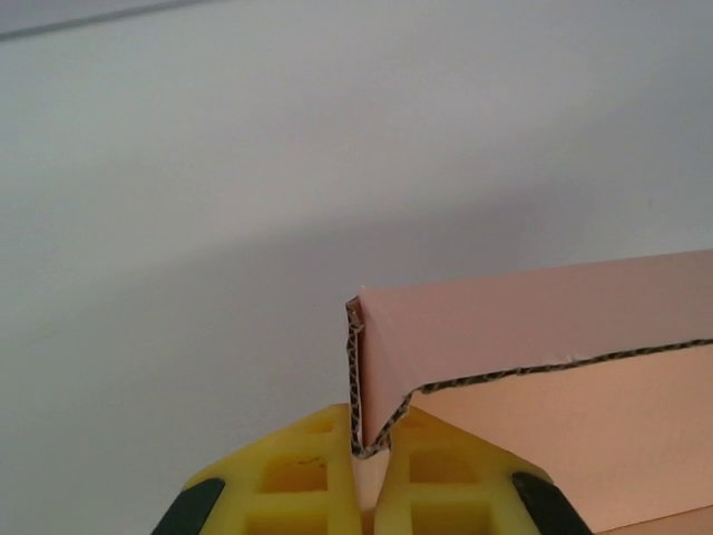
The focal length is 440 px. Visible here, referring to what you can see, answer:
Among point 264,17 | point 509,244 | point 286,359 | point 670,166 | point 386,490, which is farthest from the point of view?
point 264,17

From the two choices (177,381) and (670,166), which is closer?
(177,381)

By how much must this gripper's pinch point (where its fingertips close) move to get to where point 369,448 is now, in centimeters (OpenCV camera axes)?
(0.1, -0.5, -2.2)

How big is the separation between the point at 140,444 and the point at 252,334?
7.6 cm

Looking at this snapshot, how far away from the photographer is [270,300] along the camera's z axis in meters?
0.257

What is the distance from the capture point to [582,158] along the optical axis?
0.329m

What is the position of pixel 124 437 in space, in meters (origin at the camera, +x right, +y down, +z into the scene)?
(-0.115, 0.085, 0.217)

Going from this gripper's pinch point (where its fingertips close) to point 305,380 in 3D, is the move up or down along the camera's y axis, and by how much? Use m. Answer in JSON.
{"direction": "down", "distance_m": 0.027}

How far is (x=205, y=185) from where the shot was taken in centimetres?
29.3

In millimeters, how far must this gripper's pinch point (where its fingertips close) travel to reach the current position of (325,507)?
36

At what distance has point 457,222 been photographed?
0.293 meters

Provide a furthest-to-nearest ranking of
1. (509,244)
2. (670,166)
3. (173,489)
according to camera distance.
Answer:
(670,166) > (509,244) > (173,489)

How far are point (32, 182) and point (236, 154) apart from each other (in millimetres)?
133

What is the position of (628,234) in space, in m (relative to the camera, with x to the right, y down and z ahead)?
(0.190, -0.023, 0.298)

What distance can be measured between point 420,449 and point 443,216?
0.781ft

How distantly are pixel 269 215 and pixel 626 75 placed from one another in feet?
1.109

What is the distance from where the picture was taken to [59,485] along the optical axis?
20.6cm

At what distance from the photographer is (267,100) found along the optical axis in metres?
0.333

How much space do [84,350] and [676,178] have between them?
416 mm

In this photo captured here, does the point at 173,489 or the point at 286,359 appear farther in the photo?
the point at 286,359

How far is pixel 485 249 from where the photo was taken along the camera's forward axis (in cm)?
28.5

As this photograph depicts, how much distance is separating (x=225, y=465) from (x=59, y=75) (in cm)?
37.8

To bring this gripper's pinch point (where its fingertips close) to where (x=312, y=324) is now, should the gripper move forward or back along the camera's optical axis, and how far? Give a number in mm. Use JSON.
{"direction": "forward", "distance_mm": 159}

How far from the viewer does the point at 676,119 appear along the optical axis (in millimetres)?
357

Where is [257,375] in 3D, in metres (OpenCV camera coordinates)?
(-0.052, 0.058, 0.237)

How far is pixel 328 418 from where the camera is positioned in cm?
8.3

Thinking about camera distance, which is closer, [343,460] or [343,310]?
[343,460]
